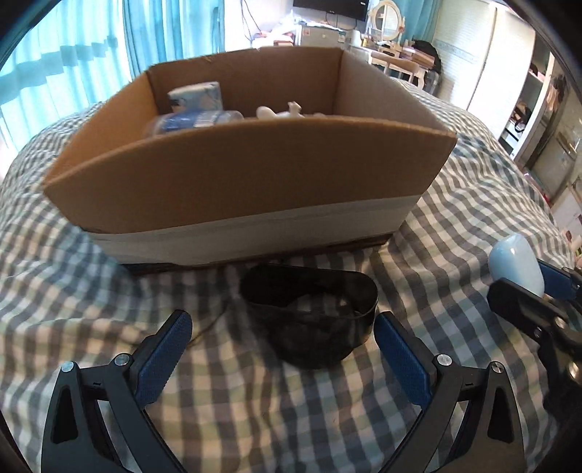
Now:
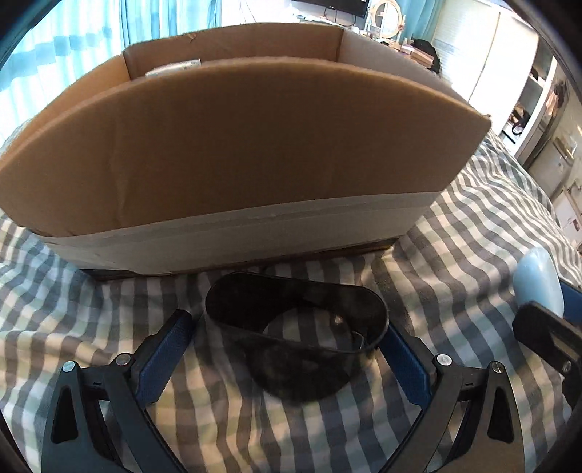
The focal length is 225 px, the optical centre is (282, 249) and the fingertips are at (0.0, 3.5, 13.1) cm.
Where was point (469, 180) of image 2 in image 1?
[459, 182]
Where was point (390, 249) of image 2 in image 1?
[385, 244]
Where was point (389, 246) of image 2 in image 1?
[385, 242]
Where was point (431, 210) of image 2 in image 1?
[420, 210]
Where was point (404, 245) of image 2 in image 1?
[397, 241]
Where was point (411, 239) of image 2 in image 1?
[403, 235]
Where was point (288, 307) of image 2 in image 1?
[304, 293]
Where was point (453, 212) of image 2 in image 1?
[440, 211]
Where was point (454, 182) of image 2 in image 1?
[442, 185]
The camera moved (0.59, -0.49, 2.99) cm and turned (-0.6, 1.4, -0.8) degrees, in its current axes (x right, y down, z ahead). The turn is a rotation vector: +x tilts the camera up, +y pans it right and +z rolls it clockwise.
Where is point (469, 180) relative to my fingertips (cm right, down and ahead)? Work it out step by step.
In image 1: (459, 182)
Lens distortion: too large to triangulate
Depth by eye ≈ 15.6 cm
Right of the camera ≈ 18.6 cm
Down from the camera ≈ -6.9 cm
From the fingertips = (right, down, depth) − fingertips = (18.6, -6.9, 15.6) − (0.0, 3.5, 13.1) = (18.6, -10.4, 2.5) cm
Is that point where the fingertips would close? no
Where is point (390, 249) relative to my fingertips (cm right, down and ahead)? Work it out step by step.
In image 1: (385, 244)
Lens distortion: small
With the camera's turn undone = (385, 244) rotated by (0.6, -1.4, 0.8) degrees = (379, 243)
Parallax in x = 379 − 390 = -11 px
Pixels from centre = 379 − 282 = 97 px
Depth = (focal length × move right − pixels from centre × move ahead) / parallax = (225 × 0.59 − 97 × 2.99) / (-11) = (132.75 − 290.03) / (-11) = -157.28 / (-11) = 14.3 cm
Right of the camera ≈ 7.5 cm
Down from the camera ≈ 0.0 cm
From the fingertips = (right, down, depth) − fingertips = (7.5, 0.0, 14.3) − (0.0, 3.5, 13.1) = (7.5, -3.5, 1.2) cm
Is that point where the fingertips would close? no
